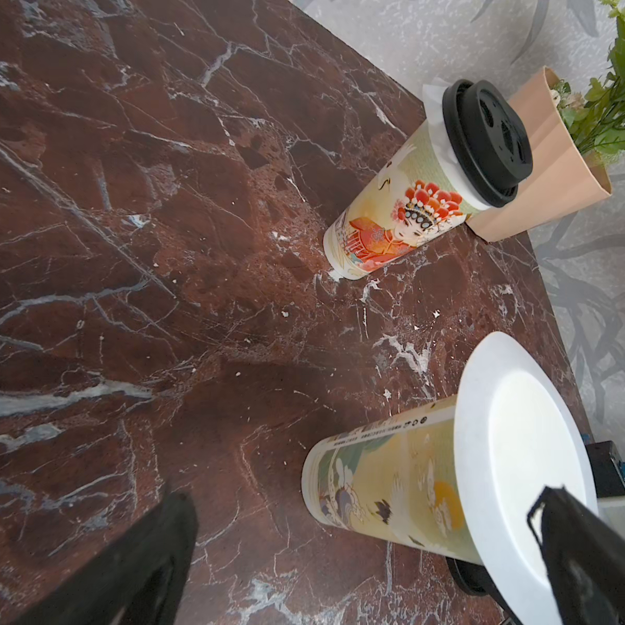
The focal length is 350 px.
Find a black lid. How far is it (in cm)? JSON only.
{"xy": [487, 133], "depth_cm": 22.6}
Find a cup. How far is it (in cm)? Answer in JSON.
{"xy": [455, 170], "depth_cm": 24.2}
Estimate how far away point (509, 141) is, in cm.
26.3
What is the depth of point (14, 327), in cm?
19.0
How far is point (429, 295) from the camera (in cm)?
45.6
